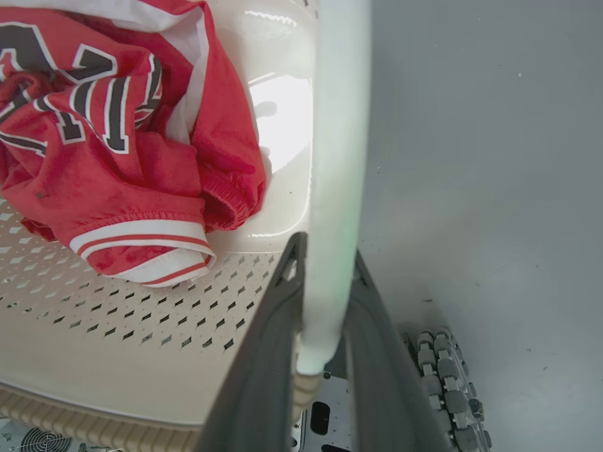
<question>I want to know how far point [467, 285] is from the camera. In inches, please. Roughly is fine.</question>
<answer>15 in</answer>
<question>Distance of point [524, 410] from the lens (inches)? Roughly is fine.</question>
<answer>16 in</answer>
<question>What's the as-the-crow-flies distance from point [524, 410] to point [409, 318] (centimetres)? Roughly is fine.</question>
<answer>20 cm</answer>
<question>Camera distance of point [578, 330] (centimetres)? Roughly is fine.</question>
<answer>35 cm</answer>
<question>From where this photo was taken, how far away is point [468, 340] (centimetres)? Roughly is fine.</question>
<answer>39 cm</answer>
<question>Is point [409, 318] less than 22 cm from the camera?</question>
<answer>no</answer>
